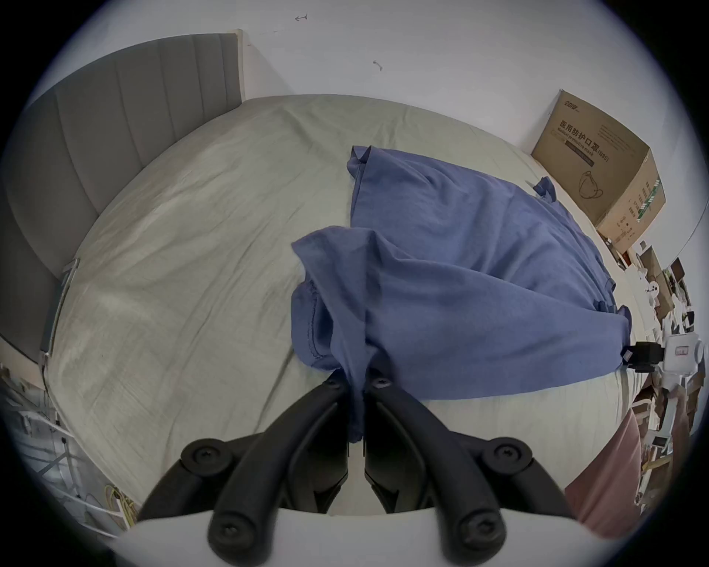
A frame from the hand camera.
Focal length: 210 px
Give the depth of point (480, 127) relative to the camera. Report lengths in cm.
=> 70.9 cm
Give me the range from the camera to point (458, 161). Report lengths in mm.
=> 342 mm
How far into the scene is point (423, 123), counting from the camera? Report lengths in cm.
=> 48.3 cm
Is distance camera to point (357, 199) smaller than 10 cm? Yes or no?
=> no
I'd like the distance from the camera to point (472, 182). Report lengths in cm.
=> 26.4 cm
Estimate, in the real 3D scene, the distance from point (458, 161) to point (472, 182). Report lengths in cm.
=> 12.3 cm
